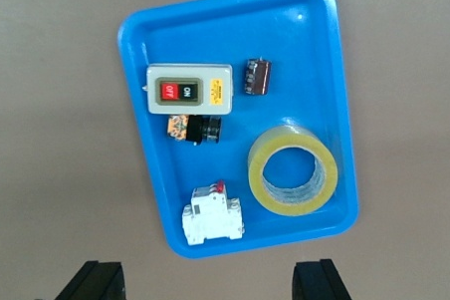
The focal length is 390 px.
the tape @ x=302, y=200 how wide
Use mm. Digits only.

120

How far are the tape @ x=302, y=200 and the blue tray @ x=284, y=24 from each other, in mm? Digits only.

226

